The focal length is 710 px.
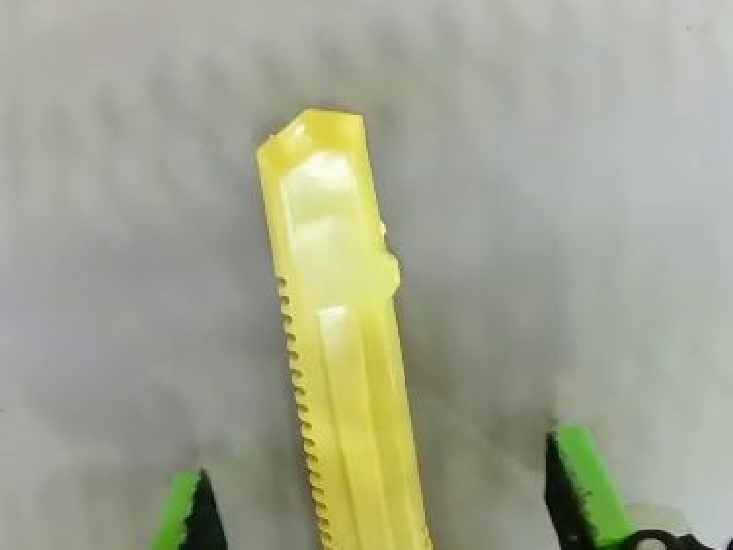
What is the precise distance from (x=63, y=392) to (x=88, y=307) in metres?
0.024

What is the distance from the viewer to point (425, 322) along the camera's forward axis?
150 millimetres

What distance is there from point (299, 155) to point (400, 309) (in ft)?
0.129

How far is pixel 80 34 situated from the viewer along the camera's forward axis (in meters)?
0.134

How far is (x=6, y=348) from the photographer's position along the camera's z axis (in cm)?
15.3

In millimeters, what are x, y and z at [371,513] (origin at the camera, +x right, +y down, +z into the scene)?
(1, 51, 146)

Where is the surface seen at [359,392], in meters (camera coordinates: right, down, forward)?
(-0.001, 0.024, 0.142)

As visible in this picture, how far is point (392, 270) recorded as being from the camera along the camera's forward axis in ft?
0.465

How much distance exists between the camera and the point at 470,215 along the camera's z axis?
5.69 inches

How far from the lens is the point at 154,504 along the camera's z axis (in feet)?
0.534

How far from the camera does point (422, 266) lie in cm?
14.7

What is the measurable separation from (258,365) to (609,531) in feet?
0.270

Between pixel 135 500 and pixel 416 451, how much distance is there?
70 millimetres

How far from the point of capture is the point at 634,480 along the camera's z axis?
16.1 cm

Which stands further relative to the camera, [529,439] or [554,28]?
[529,439]

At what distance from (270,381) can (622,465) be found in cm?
8.7

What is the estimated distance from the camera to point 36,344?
0.152 metres

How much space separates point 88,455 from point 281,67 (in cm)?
10.3

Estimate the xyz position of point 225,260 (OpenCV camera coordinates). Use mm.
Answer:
(-30, -3, 147)
